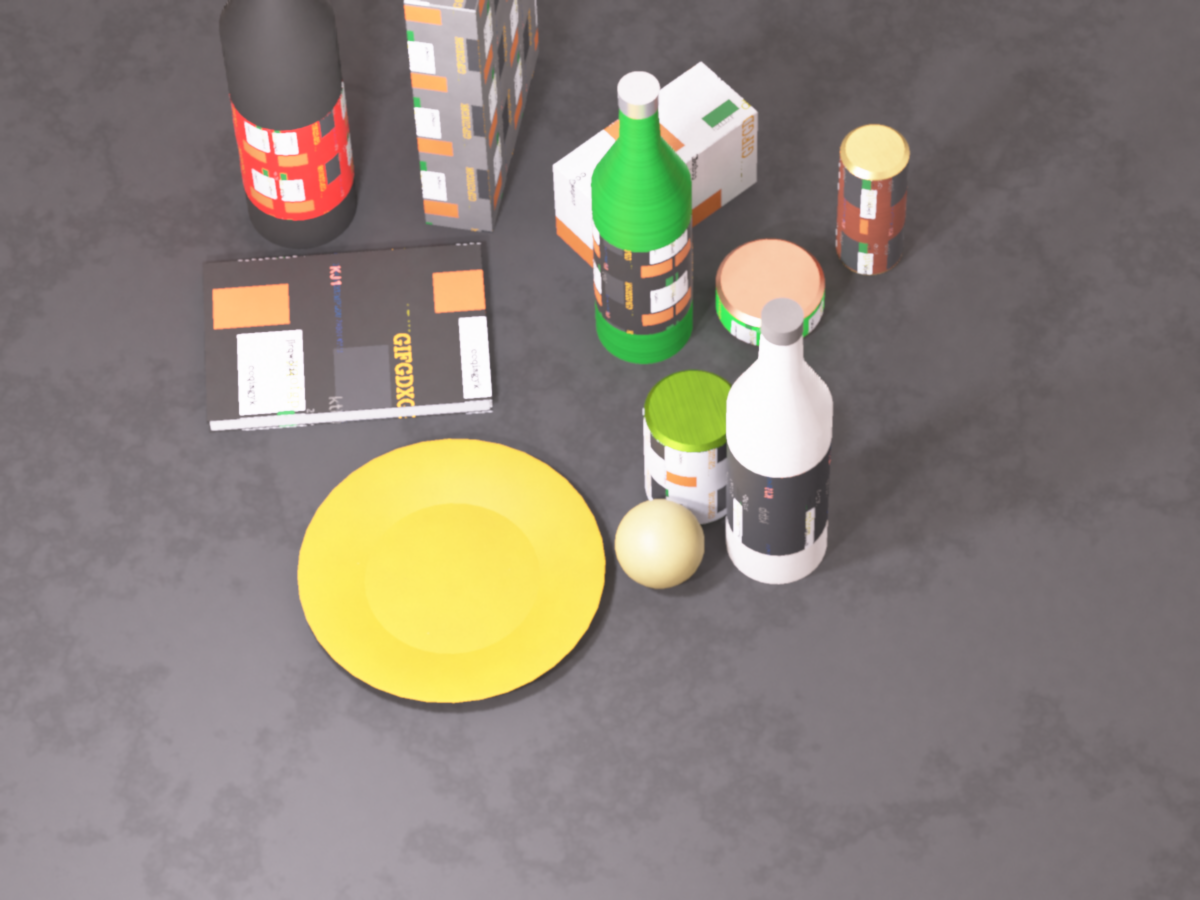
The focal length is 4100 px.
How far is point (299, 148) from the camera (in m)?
3.159
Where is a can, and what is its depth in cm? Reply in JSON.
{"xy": [872, 199], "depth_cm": 315.4}
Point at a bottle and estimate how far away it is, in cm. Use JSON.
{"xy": [778, 455], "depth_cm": 294.1}
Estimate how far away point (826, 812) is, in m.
2.985
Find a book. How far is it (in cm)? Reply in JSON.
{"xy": [345, 338], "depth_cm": 320.2}
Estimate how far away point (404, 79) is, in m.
3.359
